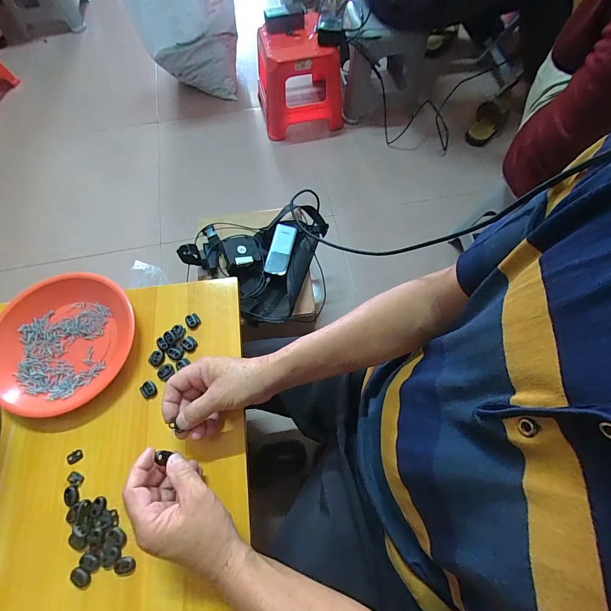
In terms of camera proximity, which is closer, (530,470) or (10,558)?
(530,470)

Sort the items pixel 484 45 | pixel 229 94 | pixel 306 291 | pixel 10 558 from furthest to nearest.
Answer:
pixel 484 45 > pixel 229 94 > pixel 306 291 > pixel 10 558

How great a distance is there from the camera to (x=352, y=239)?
1244mm

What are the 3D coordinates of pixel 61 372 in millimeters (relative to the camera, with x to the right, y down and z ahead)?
(-332, 91, 452)

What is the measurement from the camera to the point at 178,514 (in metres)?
0.32

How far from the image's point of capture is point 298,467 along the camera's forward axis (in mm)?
861

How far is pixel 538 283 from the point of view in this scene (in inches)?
9.33

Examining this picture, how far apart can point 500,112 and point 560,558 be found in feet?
5.54

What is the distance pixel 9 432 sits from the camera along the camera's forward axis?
1.398 ft

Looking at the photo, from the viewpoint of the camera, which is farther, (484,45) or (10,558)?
(484,45)

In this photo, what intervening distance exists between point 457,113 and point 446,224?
0.50 meters

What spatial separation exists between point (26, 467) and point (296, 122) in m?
1.35

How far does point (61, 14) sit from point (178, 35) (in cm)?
75.8

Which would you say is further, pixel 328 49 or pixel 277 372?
pixel 328 49

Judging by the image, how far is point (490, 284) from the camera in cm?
30.4

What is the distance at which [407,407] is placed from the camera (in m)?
0.36

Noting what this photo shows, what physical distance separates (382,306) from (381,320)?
0.02 m

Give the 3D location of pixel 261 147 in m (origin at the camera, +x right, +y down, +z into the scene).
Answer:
(-0.189, -0.680, 1.431)

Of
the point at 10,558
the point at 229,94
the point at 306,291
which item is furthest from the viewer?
the point at 229,94

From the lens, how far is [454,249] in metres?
1.13

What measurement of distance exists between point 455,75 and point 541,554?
1.96 metres

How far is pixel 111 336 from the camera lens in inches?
18.55

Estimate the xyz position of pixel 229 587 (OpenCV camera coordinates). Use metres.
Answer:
(-0.069, 0.258, 0.304)
